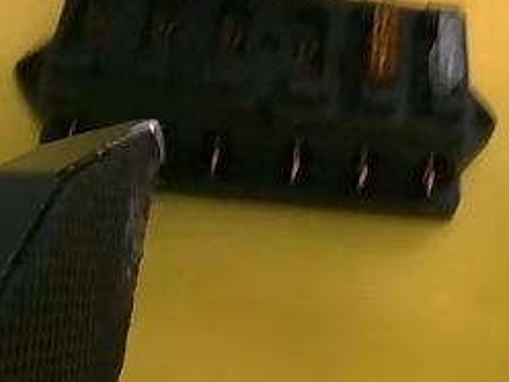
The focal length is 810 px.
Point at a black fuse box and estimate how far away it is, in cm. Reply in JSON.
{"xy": [306, 97], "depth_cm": 16.3}
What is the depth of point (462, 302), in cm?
17.5
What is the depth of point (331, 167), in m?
0.171
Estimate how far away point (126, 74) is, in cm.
16.0
